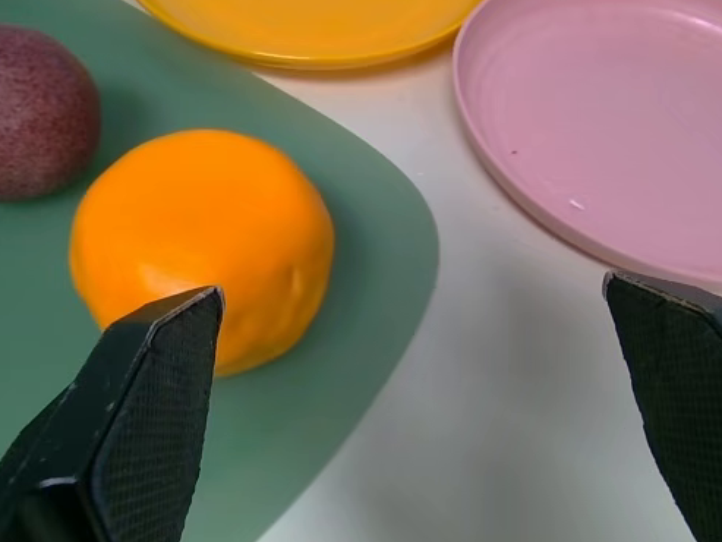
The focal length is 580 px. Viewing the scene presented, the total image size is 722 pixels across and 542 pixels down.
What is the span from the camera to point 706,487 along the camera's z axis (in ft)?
0.244

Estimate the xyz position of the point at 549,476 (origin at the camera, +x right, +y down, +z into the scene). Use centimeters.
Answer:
(5.8, 6.3, 17.6)

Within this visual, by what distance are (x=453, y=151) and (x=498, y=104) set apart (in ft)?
0.111

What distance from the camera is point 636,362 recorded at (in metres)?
0.093

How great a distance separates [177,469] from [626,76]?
28.6 cm

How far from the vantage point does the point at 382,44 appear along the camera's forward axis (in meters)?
0.285

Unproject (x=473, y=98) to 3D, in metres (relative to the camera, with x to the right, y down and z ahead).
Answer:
(0.051, -0.078, 0.261)

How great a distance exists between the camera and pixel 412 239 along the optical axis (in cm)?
22.2

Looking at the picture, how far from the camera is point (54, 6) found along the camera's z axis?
289 millimetres

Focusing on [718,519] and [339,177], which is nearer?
[718,519]

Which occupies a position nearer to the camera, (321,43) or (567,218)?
(567,218)

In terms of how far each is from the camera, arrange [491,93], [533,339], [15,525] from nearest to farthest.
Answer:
[15,525]
[533,339]
[491,93]

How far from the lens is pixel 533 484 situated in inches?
6.90

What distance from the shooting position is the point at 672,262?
218 millimetres

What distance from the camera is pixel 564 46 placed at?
0.959ft

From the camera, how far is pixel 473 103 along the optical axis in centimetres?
25.9

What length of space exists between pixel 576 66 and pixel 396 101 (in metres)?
0.095

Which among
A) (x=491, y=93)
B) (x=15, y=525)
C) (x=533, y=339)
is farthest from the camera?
(x=491, y=93)

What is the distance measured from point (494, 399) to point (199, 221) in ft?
0.358

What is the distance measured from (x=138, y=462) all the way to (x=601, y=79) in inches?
11.14

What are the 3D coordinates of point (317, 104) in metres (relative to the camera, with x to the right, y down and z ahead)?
(-0.020, -0.076, 0.264)

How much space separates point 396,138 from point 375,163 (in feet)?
0.066

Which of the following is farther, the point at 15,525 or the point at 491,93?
the point at 491,93
